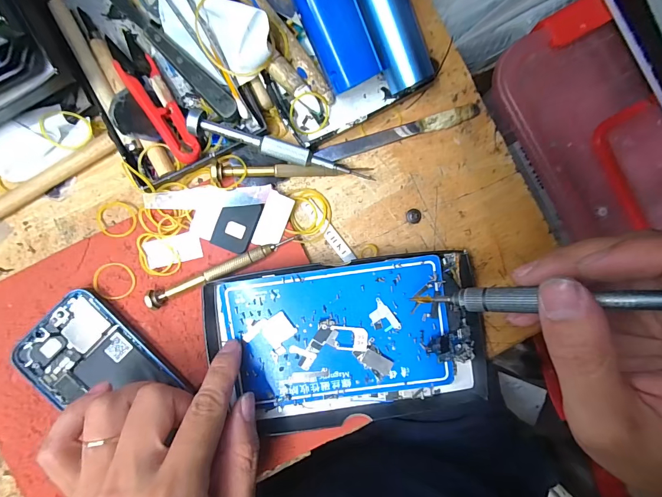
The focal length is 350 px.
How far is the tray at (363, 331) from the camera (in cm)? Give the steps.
Opposite edges: (208, 359), (482, 320)
True size parallel to the image plane ~ 19.1 cm
Size in pixels = sqrt((482 - 208)**2 + (359 - 320)**2) = 277 px
Depth = focal length * true size / size in pixels = 350 * 19.1 / 277 = 24.1 cm
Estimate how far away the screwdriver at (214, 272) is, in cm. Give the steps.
Opposite edges: (144, 303), (299, 239)
True size parallel to the image plane ~ 11.6 cm
Size in pixels = sqrt((299 - 144)**2 + (303 - 239)**2) = 168 px
Depth = focal length * true size / size in pixels = 350 * 11.6 / 168 = 24.2 cm
